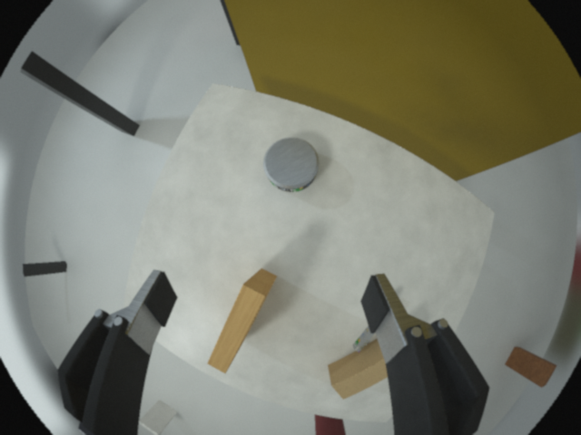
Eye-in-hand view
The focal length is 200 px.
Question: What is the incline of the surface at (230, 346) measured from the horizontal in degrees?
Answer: 0

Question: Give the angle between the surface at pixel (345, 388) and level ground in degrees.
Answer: 0

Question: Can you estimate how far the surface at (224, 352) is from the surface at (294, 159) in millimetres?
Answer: 288

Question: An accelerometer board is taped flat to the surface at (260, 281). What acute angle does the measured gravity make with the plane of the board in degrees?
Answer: 0

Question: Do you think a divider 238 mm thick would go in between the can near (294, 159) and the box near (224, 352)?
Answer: nope

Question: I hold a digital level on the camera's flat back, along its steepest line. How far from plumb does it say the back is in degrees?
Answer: 85

